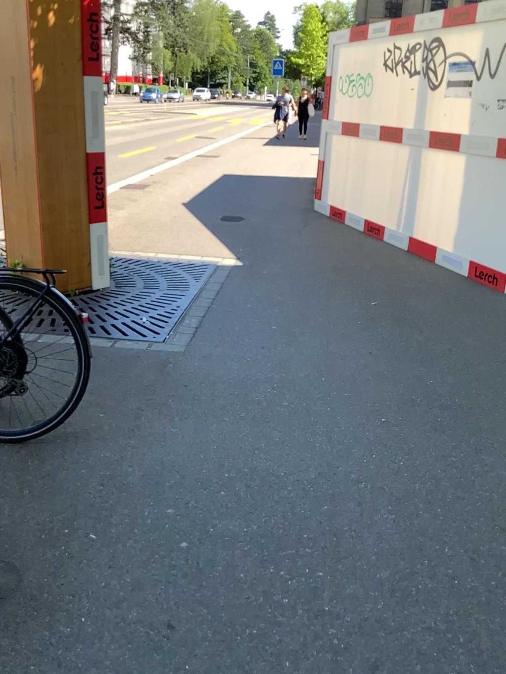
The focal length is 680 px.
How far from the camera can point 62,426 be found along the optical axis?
2939 mm

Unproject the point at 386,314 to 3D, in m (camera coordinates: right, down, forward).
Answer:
(0.90, -0.15, 4.61)

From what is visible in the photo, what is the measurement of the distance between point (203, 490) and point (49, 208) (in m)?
2.84

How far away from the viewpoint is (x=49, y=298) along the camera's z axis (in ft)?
9.37

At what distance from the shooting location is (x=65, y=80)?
4.36m

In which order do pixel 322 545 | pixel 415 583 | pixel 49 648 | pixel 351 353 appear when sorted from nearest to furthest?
pixel 49 648 < pixel 415 583 < pixel 322 545 < pixel 351 353

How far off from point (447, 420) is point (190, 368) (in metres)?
1.34

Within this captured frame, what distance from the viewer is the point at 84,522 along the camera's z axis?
2.35 meters

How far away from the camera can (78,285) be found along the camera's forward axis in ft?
16.2

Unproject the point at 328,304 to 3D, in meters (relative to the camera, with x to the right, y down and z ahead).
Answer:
(0.53, -0.23, 4.76)

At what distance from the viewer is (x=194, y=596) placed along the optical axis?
2.04 m

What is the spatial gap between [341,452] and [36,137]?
10.1ft

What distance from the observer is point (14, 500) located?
245 cm

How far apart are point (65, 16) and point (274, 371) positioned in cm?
265

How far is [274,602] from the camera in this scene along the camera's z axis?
6.64ft

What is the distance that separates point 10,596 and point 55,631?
213 millimetres

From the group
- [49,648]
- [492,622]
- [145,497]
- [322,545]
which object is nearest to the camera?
[49,648]

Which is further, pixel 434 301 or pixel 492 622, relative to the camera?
pixel 434 301

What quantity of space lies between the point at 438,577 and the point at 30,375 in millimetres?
2036

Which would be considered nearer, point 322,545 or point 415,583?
point 415,583

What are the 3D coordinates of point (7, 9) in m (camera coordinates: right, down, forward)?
(-1.58, -2.11, 4.30)

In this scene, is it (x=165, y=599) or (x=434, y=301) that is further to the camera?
(x=434, y=301)

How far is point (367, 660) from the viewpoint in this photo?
183cm
